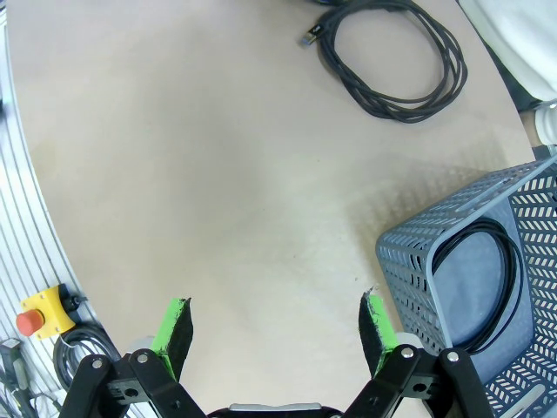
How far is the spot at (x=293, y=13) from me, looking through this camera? 0.306 meters
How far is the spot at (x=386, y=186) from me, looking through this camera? 0.321 meters
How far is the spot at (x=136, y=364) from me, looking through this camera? 0.082 meters
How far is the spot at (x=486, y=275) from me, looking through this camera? 0.331 meters
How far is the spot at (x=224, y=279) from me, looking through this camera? 0.312 meters
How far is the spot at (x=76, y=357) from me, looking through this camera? 0.434 meters
